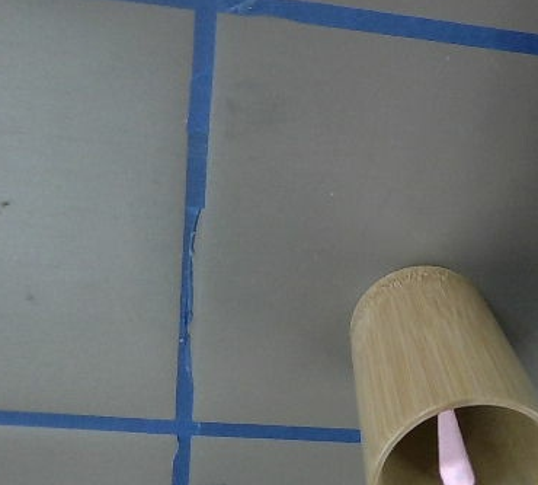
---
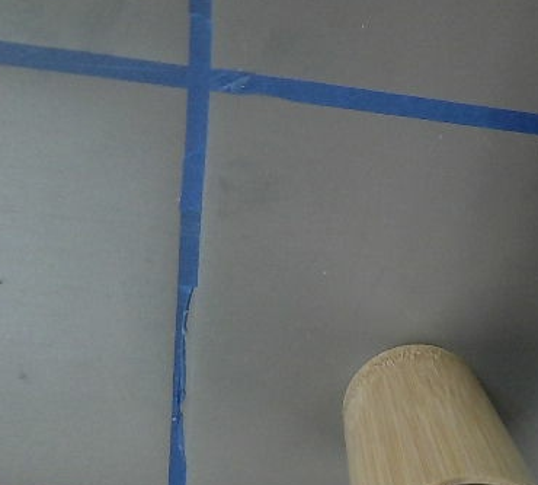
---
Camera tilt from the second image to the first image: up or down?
down
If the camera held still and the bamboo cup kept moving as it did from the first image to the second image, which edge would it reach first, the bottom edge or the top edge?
the bottom edge
